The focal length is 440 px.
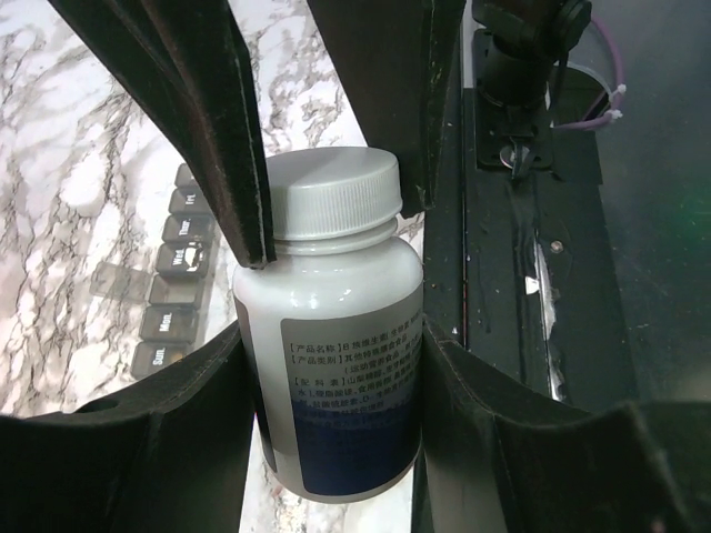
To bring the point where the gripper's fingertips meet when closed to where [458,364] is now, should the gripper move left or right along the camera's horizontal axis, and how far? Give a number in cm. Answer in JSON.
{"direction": "right", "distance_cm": 2.9}

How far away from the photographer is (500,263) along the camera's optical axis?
36.9 cm

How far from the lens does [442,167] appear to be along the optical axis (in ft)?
1.399

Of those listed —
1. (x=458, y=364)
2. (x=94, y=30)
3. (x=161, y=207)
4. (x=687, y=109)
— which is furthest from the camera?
(x=687, y=109)

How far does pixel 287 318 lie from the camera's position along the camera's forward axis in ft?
0.316

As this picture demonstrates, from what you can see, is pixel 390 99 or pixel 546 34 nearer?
pixel 390 99

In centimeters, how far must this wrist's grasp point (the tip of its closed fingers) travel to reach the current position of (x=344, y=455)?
4.9

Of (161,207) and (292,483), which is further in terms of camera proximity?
(161,207)

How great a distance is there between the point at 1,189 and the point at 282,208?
0.478m

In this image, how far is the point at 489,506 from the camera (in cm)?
6.7

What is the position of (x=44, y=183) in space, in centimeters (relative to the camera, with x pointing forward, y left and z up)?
(42.5, 31.0, 8.7)

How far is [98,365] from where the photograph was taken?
1.116 ft

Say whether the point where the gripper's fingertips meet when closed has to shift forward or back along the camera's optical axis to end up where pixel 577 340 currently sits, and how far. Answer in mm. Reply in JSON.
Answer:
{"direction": "forward", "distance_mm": 184}

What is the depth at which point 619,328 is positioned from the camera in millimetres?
336

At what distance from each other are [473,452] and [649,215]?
0.398 m

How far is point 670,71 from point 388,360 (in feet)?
1.758

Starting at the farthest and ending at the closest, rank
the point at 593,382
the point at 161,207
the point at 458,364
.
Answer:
the point at 161,207 > the point at 593,382 > the point at 458,364

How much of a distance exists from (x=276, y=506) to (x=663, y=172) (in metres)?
0.437

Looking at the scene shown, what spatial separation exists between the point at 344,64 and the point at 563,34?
30.9cm

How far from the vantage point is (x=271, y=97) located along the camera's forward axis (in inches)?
18.39

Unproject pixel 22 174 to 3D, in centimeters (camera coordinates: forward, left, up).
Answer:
(43.1, 33.7, 9.7)

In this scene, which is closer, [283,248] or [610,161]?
[283,248]

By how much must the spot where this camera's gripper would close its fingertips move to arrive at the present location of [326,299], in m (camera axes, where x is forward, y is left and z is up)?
(-0.054, 0.001, 0.013)

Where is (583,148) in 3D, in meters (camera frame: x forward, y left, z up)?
(0.416, -0.217, 0.119)

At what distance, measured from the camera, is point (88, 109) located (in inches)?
18.49

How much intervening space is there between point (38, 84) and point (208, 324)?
38.0cm

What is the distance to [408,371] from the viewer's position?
4.39 inches
